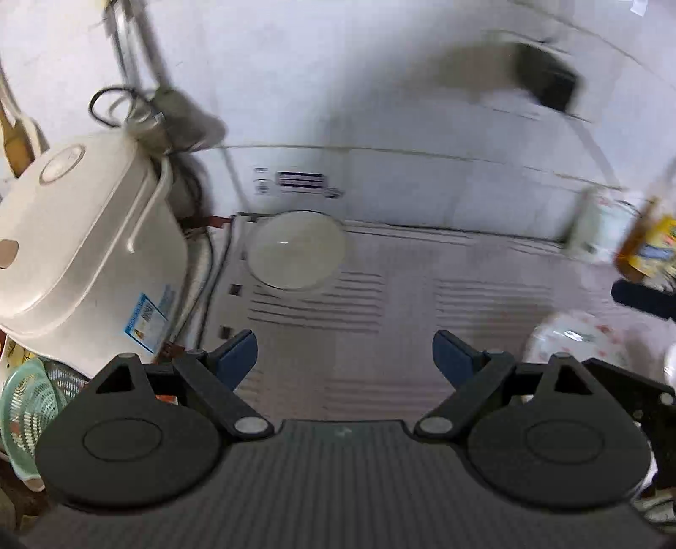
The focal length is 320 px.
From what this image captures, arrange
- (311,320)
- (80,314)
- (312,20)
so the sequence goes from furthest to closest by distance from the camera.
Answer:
1. (311,320)
2. (312,20)
3. (80,314)

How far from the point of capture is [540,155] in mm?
306

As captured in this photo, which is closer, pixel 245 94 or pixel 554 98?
pixel 554 98

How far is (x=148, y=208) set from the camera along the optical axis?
0.256m

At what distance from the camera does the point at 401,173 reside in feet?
1.165

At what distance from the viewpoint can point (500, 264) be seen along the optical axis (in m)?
0.399

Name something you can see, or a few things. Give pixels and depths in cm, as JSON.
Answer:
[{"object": "bowl", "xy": [296, 249], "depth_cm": 39.6}, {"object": "rice cooker", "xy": [76, 237], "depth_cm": 17.8}, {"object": "plate", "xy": [579, 338], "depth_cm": 30.0}]

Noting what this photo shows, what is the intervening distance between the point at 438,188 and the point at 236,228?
274mm

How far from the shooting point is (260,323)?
0.347m

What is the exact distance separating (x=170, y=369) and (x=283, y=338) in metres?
0.260

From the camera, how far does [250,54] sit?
240mm

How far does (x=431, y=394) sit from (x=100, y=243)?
1.126ft

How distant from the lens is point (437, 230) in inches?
16.66

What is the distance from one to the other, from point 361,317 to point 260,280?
130 millimetres

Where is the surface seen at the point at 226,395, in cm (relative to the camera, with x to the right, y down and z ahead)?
(-3.0, 3.5, 7.4)

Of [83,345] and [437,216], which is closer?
[83,345]

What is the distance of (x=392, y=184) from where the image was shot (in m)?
0.370

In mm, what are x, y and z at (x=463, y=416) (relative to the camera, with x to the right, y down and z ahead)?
(29, 36, 63)
